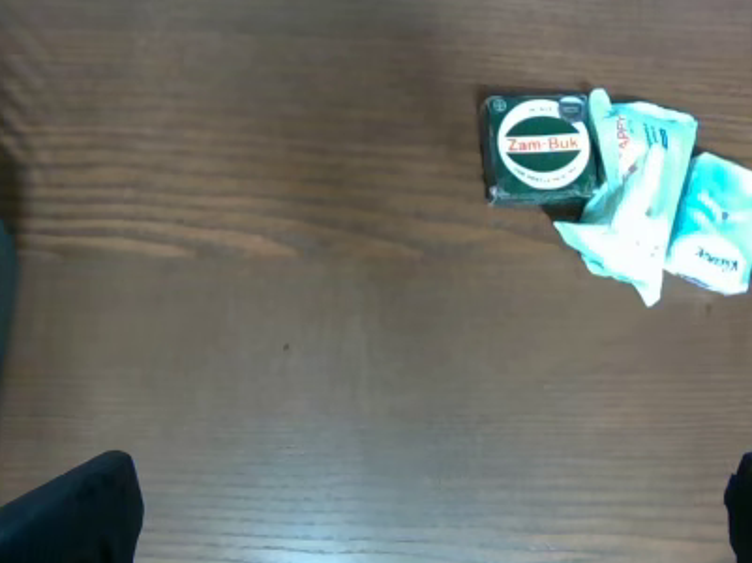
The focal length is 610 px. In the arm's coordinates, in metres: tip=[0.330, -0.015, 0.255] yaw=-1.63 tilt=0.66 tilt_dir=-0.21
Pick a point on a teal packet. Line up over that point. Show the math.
Teal packet: at (730, 190)
Spot straight below the gripper: (374, 418)
Offset right in the picture: about 0.208 m
Offset up in the picture: about 0.136 m
Picture right, in the arm's axes = (cos(yaw), sin(yaw)) = (cos(-1.63), sin(-1.63)) = (-0.059, -0.998)
Picture up, in the arm's axes = (-sin(yaw), cos(yaw)) = (0.998, -0.059)
Move = offset right * picture right + offset up * picture up = 0.208 * (-0.059, -0.998) + 0.136 * (0.998, -0.059) = (0.123, -0.216) m
Goal = tip + move = (0.330, -0.015) + (0.123, -0.216) = (0.453, -0.231) m
Distance to move = sqrt(0.123^2 + (-0.216)^2) = 0.249 m
Lined up to begin with (within 0.02 m)? 0.249 >= 0.02, so no
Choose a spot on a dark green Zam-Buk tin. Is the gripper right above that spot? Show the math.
Dark green Zam-Buk tin: at (539, 152)
Spot straight below the gripper: (374, 418)
Offset right in the picture: about 0.093 m
Offset up in the picture: about 0.155 m
Picture right, in the arm's axes = (cos(yaw), sin(yaw)) = (cos(-1.63), sin(-1.63)) = (-0.059, -0.998)
Picture up, in the arm's axes = (-sin(yaw), cos(yaw)) = (0.998, -0.059)
Move = offset right * picture right + offset up * picture up = 0.093 * (-0.059, -0.998) + 0.155 * (0.998, -0.059) = (0.149, -0.102) m
Goal = tip + move = (0.330, -0.015) + (0.149, -0.102) = (0.479, -0.117) m
Distance to move = sqrt(0.149^2 + (-0.102)^2) = 0.181 m
Lined up (within 0.02 m)? 0.181 >= 0.02, so no
